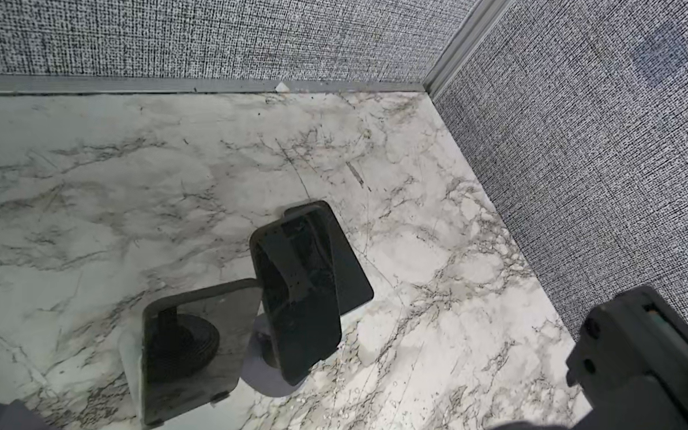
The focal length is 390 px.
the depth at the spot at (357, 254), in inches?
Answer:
21.4 inches
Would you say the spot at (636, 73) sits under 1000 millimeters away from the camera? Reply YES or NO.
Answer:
YES
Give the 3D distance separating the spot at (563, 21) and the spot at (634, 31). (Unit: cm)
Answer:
12.0 centimeters
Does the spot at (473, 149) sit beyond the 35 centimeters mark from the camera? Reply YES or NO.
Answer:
YES
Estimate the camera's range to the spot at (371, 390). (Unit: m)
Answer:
0.452 meters
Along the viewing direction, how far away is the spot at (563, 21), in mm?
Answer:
648 millimeters
